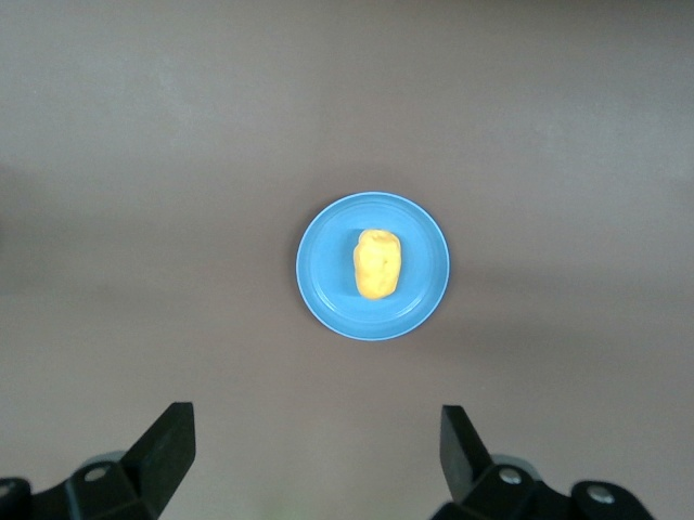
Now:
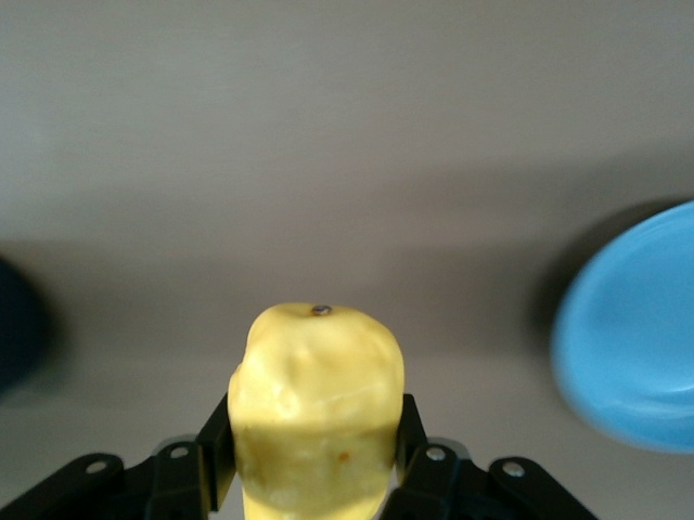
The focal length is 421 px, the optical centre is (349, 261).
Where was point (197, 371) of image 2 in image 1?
[67, 270]
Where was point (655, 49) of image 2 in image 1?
[346, 120]
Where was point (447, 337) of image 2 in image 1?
[233, 264]
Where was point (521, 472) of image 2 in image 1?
on the gripper
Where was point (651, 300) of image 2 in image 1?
[343, 253]
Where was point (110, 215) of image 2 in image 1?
[25, 153]
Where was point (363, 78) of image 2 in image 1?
[199, 103]
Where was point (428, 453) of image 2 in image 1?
on the gripper
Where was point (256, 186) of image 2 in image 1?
[128, 153]
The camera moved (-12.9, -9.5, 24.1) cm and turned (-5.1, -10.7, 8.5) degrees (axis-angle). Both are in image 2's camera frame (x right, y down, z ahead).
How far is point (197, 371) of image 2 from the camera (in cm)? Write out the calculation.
Match in image 1: (67, 270)
Lens distortion: small
With the camera's turn undone = (67, 270) rotated by (5.1, 10.7, -8.5) degrees = (171, 266)
Disparity in y = 266 − 371 = -105 px
Pixels from centre = 266 − 261 = 5 px
Depth = (focal length × move down − pixels from centre × move ahead) ÷ disparity = (421 × (-9.5) − 5 × 24.1) ÷ (-105) = (-3999.5 − 120.5) ÷ (-105) = -4120 ÷ (-105) = 39.2 cm
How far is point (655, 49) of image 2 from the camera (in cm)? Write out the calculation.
Match in image 1: (346, 120)
Lens distortion: small
With the camera's turn undone = (346, 120) rotated by (5.1, 10.7, -8.5) degrees = (402, 71)
Disparity in x = 402 − 655 = -253 px
Pixels from centre = 402 − 349 = 53 px
Depth = (focal length × move right − pixels from centre × move ahead) ÷ disparity = (421 × (-12.9) − 53 × 24.1) ÷ (-253) = (-5430.9 − 1277.3) ÷ (-253) = -6708.2 ÷ (-253) = 26.5 cm
